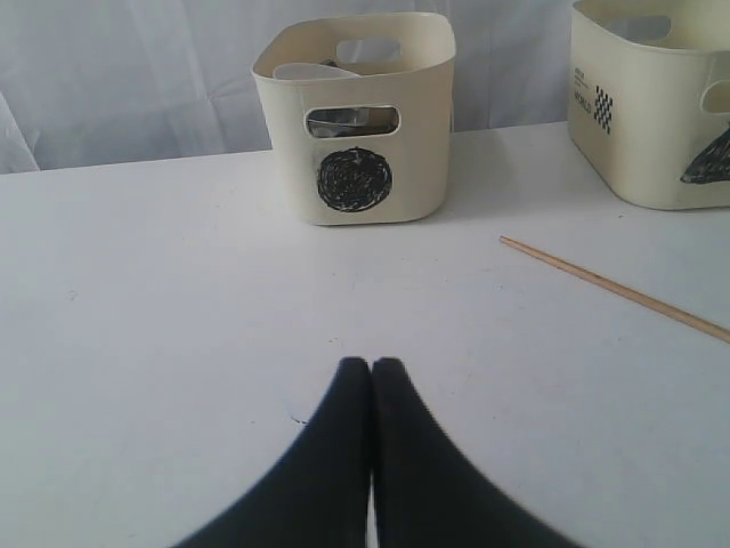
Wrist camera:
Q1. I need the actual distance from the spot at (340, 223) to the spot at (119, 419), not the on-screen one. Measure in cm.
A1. 25.3

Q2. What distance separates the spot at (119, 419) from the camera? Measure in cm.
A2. 34.9

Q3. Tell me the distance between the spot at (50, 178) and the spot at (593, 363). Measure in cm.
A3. 65.6

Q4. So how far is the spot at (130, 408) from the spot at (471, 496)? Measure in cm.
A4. 33.5

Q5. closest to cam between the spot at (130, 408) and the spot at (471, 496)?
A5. spot at (471, 496)

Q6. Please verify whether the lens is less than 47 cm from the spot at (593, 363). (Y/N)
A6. Y

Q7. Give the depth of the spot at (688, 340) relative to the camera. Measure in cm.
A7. 36.5

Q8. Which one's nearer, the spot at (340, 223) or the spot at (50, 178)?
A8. spot at (340, 223)

